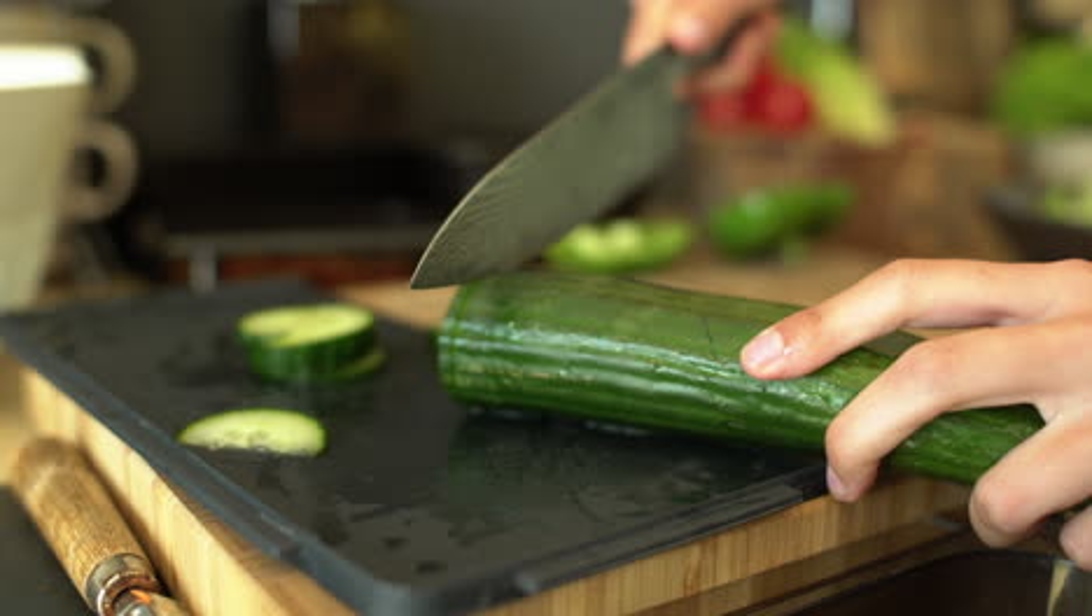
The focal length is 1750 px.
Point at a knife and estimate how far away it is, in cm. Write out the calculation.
Location: (565, 171)
Edge pixels: (411, 288), (743, 26)
Size in pixels = √((743 − 411)² + (288 − 26)²) = 423 px
Actual size ≈ 15.6 cm
Depth = focal length × actual size / size in pixels = 1750 × 15.6 / 423 = 64.5 cm
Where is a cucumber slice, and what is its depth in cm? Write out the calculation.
Location: (257, 432)
Edge pixels: (183, 430), (325, 432)
Size in pixels = √((325 − 183)² + (432 − 430)²) = 142 px
Actual size ≈ 4.6 cm
Depth = focal length × actual size / size in pixels = 1750 × 4.6 / 142 = 56.7 cm
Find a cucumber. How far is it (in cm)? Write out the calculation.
Location: (677, 367)
Edge pixels: (444, 320), (1032, 432)
Size in pixels = √((1032 − 444)² + (432 − 320)²) = 599 px
Actual size ≈ 19.6 cm
Depth = focal length × actual size / size in pixels = 1750 × 19.6 / 599 = 57.3 cm
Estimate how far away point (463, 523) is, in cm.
51.0
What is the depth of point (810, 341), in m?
0.528
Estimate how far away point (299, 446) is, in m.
0.560
